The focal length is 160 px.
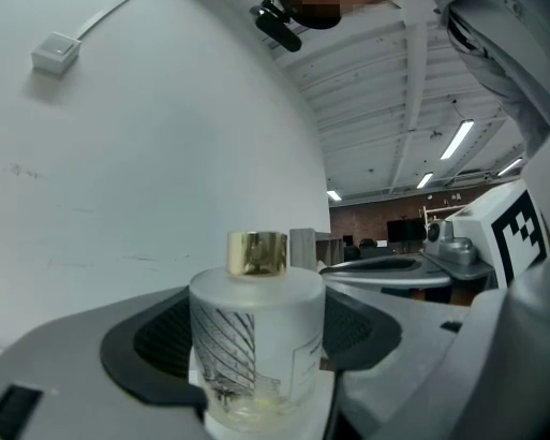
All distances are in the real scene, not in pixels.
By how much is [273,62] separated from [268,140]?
0.679 metres

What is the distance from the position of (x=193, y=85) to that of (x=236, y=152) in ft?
0.823

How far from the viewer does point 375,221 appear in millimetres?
4287

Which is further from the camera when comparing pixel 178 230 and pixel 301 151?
pixel 301 151

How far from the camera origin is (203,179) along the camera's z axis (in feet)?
1.274

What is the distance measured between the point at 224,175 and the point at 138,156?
23.6 cm

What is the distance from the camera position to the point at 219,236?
42.5 centimetres

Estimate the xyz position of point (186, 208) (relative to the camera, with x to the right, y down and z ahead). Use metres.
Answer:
(-0.209, -0.025, 0.347)

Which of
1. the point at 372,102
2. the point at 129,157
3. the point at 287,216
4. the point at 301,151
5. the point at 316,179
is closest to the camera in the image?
the point at 129,157

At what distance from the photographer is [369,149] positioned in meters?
2.310

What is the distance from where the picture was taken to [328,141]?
2.204m

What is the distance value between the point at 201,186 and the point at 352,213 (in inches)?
191.82

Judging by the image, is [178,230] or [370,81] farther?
[370,81]

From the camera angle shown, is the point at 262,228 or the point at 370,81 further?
the point at 370,81

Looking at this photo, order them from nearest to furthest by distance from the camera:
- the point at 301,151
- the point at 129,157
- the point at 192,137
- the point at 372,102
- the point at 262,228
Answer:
the point at 129,157 → the point at 192,137 → the point at 262,228 → the point at 301,151 → the point at 372,102

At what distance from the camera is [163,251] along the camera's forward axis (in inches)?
11.68

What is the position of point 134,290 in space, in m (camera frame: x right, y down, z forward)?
(-0.270, 0.144, 0.238)

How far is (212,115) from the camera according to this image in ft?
1.351

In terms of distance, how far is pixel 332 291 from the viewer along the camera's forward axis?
76 millimetres

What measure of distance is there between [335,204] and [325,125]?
287.3 centimetres

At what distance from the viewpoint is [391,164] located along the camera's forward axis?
2631 millimetres

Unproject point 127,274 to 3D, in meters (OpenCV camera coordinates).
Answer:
(-0.278, 0.109, 0.230)

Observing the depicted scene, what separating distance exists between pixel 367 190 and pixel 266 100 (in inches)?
150.90
